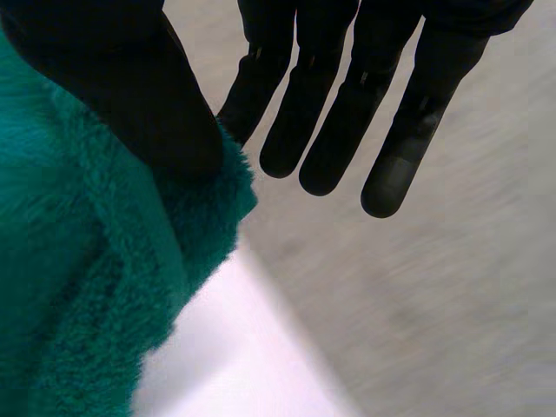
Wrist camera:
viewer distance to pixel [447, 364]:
18.7in.
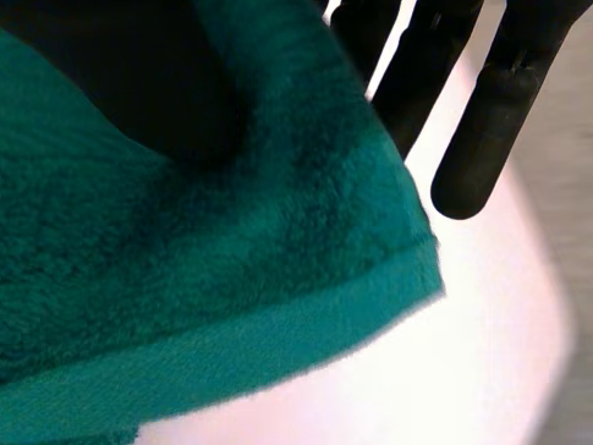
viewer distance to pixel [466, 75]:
22.1in.
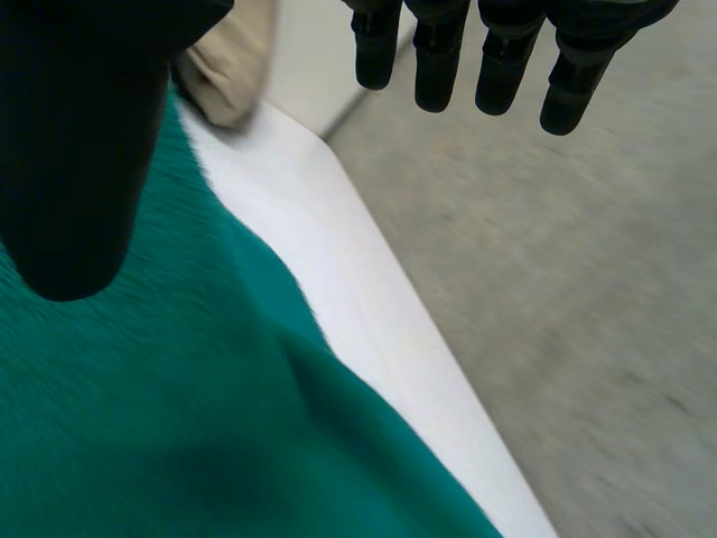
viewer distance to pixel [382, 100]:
32.2in.
